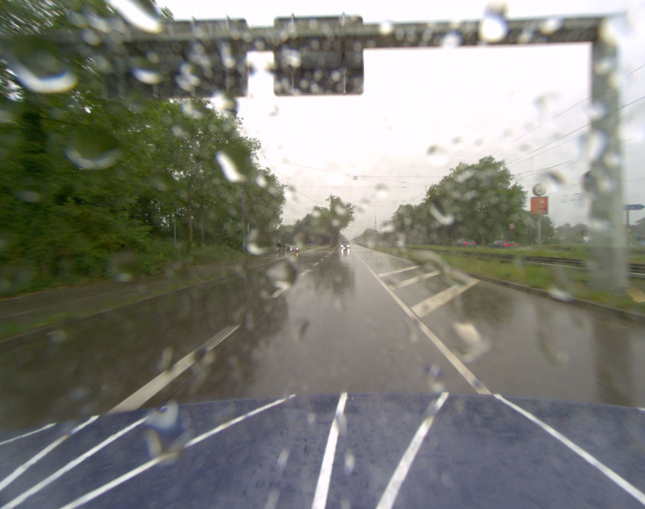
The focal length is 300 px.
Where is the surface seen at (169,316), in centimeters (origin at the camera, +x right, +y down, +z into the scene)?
(-370, 151, 773)

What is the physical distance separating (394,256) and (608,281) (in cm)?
2345

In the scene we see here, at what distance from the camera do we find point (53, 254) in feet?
37.1

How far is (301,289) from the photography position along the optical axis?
10979mm

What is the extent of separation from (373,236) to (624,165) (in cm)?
5530

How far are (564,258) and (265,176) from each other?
38757 millimetres

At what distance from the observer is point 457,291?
363 inches

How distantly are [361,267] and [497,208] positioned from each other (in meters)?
49.8

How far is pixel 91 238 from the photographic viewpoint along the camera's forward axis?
46.1 feet

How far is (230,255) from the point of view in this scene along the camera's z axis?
2723 cm

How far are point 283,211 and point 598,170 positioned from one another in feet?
144

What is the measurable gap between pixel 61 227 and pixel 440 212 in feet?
221

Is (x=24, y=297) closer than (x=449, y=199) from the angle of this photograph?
Yes

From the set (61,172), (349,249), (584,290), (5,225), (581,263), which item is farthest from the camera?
(349,249)

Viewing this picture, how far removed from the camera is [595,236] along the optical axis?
6239 millimetres

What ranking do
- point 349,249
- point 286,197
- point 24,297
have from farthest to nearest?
point 349,249 → point 286,197 → point 24,297

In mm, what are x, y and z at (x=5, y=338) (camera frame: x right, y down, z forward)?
(-5420, 1424, 5656)

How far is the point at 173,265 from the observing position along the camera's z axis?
17683 mm

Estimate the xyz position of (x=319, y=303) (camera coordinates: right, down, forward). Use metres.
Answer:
(-0.03, 1.34, 8.27)

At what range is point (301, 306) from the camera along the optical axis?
26.3ft

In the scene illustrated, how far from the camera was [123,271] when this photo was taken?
13.5 meters

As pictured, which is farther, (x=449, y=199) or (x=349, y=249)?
(x=349, y=249)

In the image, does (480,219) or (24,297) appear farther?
(480,219)
